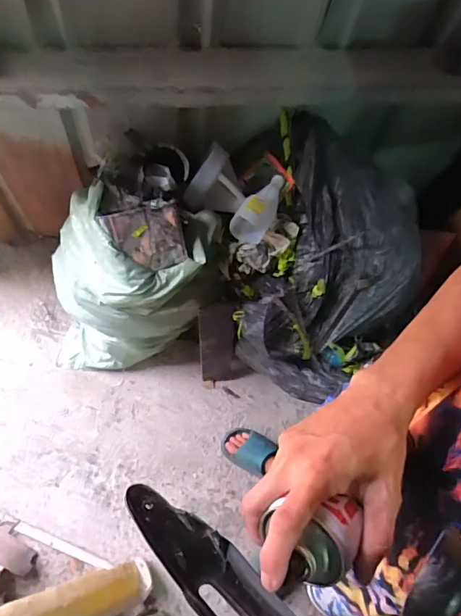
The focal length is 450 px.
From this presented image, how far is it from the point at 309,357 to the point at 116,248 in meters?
0.57

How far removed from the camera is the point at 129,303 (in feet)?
3.44

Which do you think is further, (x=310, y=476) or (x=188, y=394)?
(x=188, y=394)

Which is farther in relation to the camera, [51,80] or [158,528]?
[51,80]

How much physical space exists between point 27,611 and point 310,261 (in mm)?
994

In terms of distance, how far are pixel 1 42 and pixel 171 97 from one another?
1.130 feet

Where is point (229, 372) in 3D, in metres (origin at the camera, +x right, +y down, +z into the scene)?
(-0.013, 0.227, 1.486)

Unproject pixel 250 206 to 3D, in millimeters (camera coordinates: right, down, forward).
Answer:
(38, -221, 1100)

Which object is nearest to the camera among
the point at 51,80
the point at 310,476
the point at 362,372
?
the point at 310,476

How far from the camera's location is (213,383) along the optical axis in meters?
1.48

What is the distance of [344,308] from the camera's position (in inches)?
46.02

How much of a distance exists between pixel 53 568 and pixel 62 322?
0.77 m

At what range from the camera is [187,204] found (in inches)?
45.90

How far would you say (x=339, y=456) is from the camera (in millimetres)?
303

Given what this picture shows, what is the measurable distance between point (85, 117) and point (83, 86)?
11.9 centimetres

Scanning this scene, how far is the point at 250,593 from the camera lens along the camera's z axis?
0.37 meters

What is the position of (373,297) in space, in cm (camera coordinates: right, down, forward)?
(34.1, -1.2, 117.0)

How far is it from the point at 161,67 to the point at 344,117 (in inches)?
16.84

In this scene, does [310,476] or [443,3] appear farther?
[443,3]

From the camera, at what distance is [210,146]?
3.755ft

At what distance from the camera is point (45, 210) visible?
140.2 cm

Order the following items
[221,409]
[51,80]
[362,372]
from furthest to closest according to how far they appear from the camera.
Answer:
[221,409] → [51,80] → [362,372]

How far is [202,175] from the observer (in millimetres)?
1121
